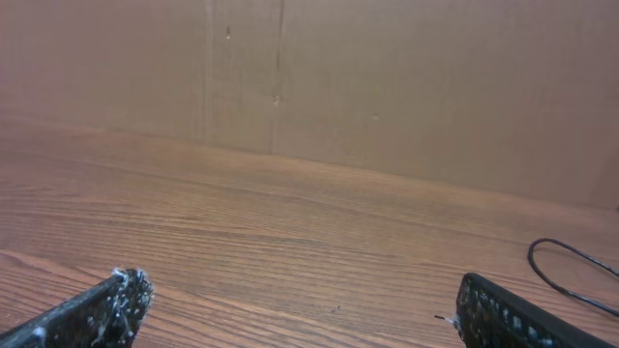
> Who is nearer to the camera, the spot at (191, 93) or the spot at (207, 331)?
The spot at (207, 331).
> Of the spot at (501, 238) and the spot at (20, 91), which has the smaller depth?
The spot at (501, 238).
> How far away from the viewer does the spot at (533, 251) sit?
Approximately 17.1 in.
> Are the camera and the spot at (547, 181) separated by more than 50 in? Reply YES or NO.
NO.
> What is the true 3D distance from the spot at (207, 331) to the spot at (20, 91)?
Approximately 30.3 in.
